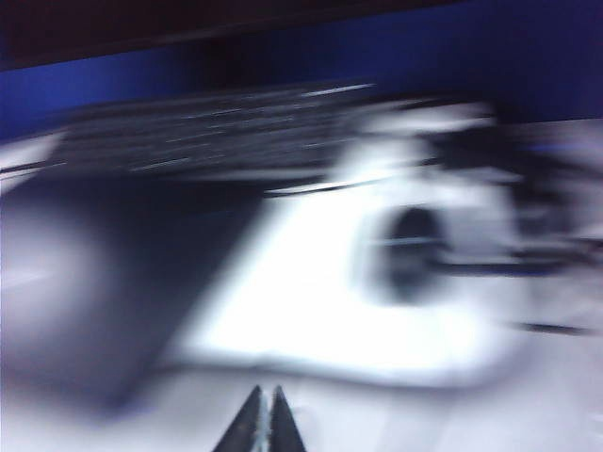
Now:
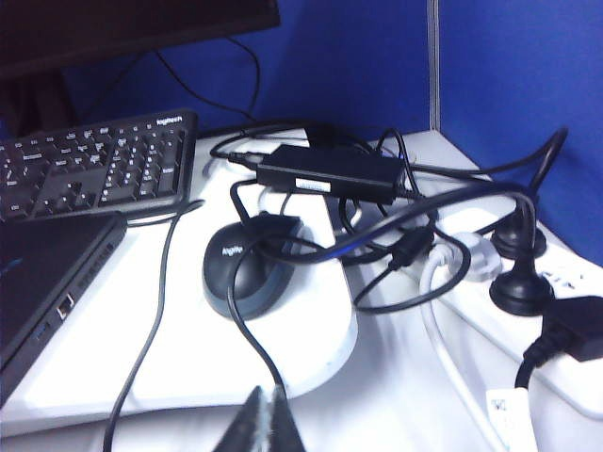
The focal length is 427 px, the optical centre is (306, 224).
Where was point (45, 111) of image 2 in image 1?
[213, 73]
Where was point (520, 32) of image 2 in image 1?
out of view
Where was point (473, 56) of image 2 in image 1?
out of view
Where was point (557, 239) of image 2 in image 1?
out of view
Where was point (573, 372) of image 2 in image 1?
out of view
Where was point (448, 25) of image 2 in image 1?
out of view
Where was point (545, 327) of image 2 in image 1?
out of view
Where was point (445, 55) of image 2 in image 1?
out of view
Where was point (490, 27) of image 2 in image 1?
out of view
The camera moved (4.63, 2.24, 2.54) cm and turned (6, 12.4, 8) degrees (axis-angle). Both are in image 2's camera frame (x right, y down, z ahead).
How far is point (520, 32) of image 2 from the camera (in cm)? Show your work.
In image 1: out of view, so can't triangulate
Depth ≈ 39.2 cm
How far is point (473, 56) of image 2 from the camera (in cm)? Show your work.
In image 1: out of view, so can't triangulate
Depth ≈ 49.4 cm
